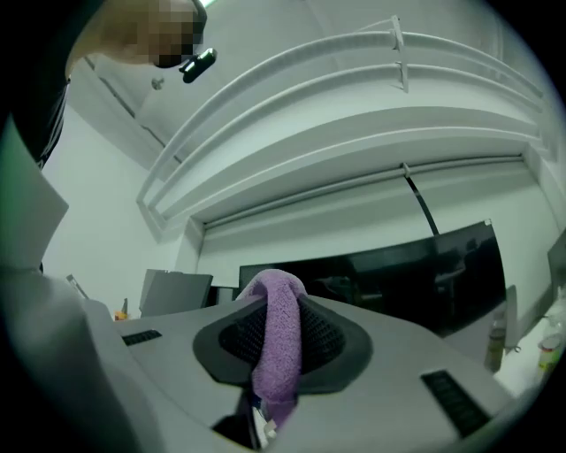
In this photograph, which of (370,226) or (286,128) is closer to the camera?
(370,226)

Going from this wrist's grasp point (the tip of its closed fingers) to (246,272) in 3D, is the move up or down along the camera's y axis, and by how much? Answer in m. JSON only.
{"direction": "down", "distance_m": 0.057}

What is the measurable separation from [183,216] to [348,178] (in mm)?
1646

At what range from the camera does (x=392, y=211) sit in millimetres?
625

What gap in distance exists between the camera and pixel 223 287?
0.92 metres

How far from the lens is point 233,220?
1173 mm

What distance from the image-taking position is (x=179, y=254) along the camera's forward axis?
1.03m

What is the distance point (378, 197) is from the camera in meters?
0.69

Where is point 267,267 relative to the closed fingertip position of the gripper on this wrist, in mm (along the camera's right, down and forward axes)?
(-37, 38, 198)

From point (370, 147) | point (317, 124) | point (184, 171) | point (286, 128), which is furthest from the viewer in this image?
point (184, 171)

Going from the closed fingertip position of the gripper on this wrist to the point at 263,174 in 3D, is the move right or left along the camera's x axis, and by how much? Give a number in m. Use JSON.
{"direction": "left", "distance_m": 0.154}

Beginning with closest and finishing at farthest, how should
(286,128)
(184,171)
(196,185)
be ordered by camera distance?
1. (286,128)
2. (184,171)
3. (196,185)

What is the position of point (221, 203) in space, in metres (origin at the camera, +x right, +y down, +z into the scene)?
(-0.537, -0.206, 1.044)

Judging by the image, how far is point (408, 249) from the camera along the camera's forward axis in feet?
0.67

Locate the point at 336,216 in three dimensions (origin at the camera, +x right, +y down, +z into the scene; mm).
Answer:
(297, -73, 765)

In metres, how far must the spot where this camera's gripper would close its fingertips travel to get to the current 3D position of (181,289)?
0.50

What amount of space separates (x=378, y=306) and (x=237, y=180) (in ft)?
3.88

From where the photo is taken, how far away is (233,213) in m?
1.16

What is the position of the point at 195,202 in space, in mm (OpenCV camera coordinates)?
(-993, -292, 1302)

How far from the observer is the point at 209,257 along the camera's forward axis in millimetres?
1116

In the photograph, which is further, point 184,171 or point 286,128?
point 184,171

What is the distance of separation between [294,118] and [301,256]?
1.02 metres

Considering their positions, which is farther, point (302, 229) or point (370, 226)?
point (302, 229)

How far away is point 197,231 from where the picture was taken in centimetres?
125.0

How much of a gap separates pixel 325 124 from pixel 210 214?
1.19 meters

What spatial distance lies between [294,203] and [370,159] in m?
0.57

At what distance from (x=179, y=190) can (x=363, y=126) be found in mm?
2036
